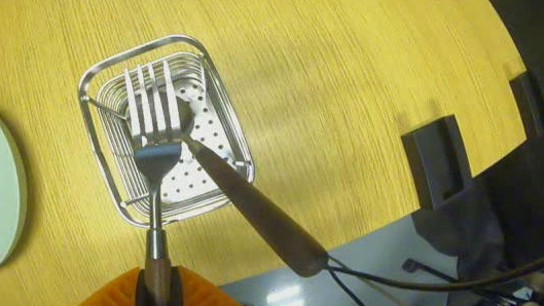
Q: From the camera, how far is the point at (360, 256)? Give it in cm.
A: 103.8 centimeters
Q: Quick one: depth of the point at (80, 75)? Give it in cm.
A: 24.5 centimeters
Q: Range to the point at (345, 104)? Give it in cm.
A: 26.5 centimeters
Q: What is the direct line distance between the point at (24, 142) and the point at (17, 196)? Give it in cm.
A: 6.1 centimeters
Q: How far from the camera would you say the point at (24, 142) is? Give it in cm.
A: 23.3 centimeters
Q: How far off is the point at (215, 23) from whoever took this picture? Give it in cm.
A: 25.6 centimeters
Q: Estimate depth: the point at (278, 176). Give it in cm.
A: 25.2 centimeters
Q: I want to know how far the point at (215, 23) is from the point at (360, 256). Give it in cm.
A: 100.2 centimeters
